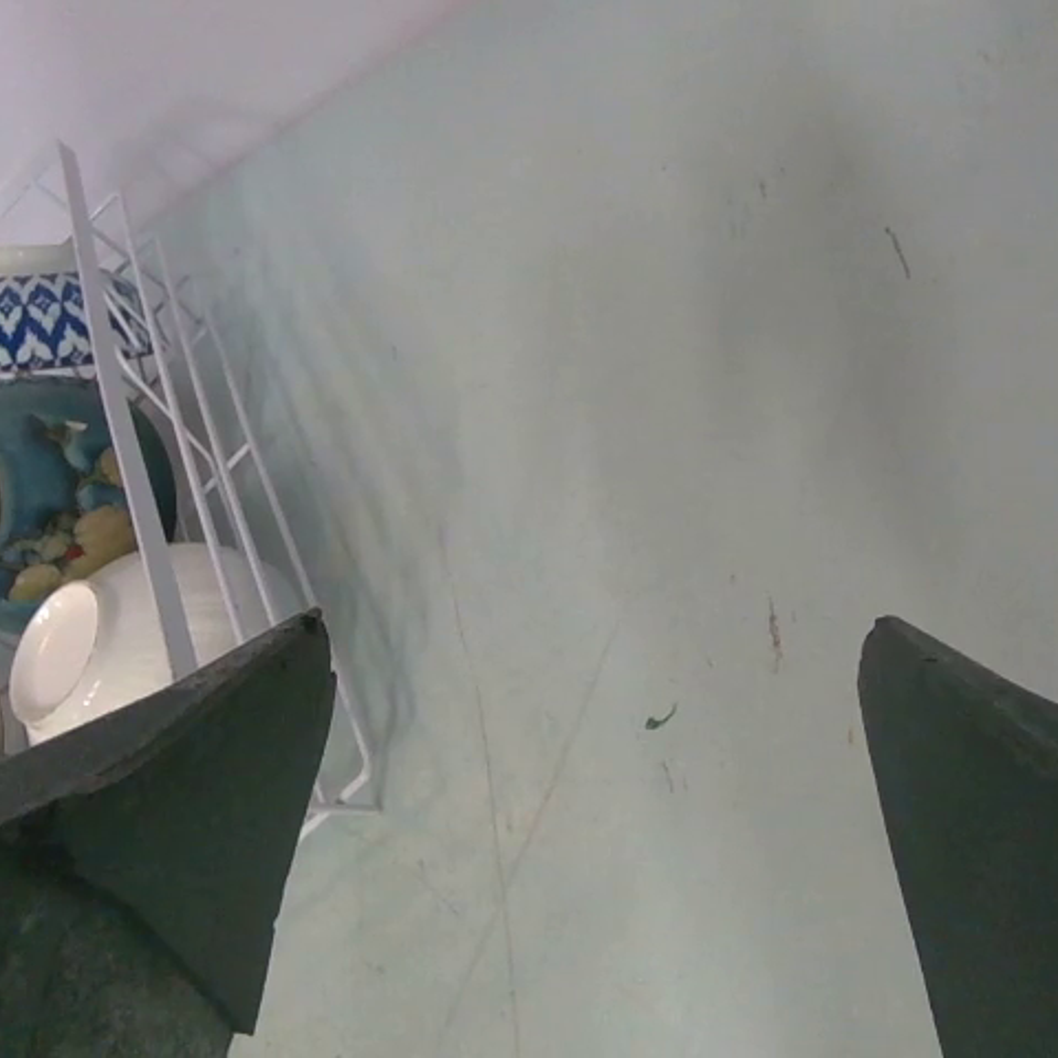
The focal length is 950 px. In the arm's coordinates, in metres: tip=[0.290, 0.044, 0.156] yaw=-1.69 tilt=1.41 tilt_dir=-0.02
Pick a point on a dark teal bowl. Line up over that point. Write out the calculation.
Dark teal bowl: at (7, 501)
Where the gripper would land: (883, 802)
Error right in the picture ≈ -0.307 m
Error up in the picture ≈ 0.135 m
Picture right, in the arm's axes = (cos(yaw), sin(yaw)) = (cos(-1.69), sin(-1.69)) = (-0.119, -0.993)
Picture up, in the arm's axes = (-sin(yaw), cos(yaw)) = (0.993, -0.119)
Move = error right · picture right + error up · picture up = -0.307 · (-0.119, -0.993) + 0.135 · (0.993, -0.119) = (0.171, 0.289) m
Target = tip + move = (0.290, 0.044) + (0.171, 0.289) = (0.461, 0.333) m
Distance to move = √(0.171² + 0.289²) = 0.336 m
Lined up to begin with (within 0.02 m)? 0.336 ≥ 0.02, so no
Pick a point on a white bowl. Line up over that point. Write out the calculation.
White bowl: at (91, 666)
Where the gripper would land: (883, 802)
Error right in the picture ≈ -0.243 m
Error up in the picture ≈ 0.058 m
Picture right, in the arm's axes = (cos(yaw), sin(yaw)) = (cos(-1.69), sin(-1.69)) = (-0.119, -0.993)
Picture up, in the arm's axes = (-sin(yaw), cos(yaw)) = (0.993, -0.119)
Move = error right · picture right + error up · picture up = -0.243 · (-0.119, -0.993) + 0.058 · (0.993, -0.119) = (0.087, 0.234) m
Target = tip + move = (0.290, 0.044) + (0.087, 0.234) = (0.377, 0.278) m
Distance to move = √(0.087² + 0.234²) = 0.250 m
Lined up to begin with (within 0.02 m)? 0.250 ≥ 0.02, so no
